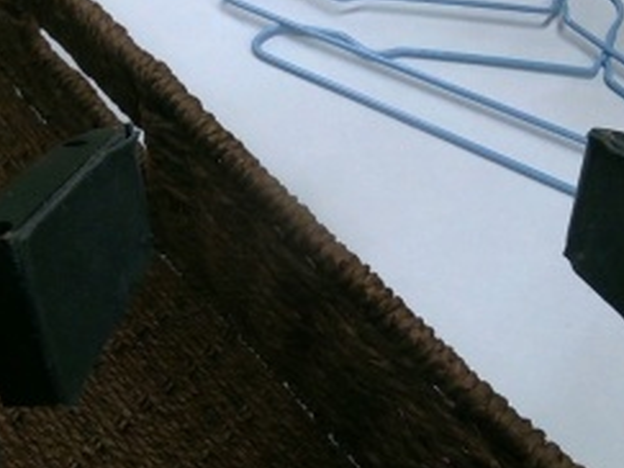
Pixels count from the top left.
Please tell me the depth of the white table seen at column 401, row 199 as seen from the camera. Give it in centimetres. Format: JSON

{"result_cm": 27.8}

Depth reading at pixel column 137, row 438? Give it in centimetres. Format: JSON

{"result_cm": 20.7}

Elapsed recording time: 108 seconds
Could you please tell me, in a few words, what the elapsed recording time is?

108 seconds

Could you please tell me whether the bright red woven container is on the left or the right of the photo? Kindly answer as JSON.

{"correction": "The woven container is brown, not bright red.", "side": "left"}

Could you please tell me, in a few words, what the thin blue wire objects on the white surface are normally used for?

Hanging up clothes

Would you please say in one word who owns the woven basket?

Unknown

